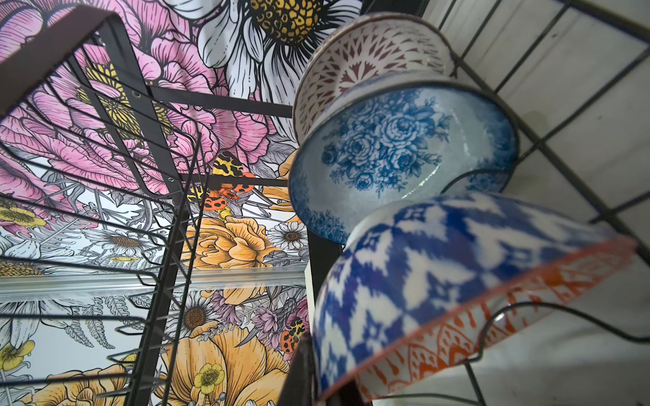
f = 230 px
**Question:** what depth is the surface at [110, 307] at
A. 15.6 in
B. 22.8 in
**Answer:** B.

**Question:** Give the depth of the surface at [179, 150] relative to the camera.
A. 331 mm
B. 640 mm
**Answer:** A.

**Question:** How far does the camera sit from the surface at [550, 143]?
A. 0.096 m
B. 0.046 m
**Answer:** A.

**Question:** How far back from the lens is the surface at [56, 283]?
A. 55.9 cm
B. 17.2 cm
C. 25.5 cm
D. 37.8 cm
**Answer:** A.

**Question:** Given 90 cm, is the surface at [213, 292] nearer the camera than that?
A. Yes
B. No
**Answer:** A.

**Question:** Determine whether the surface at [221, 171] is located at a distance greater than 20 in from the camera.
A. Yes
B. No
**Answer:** B.

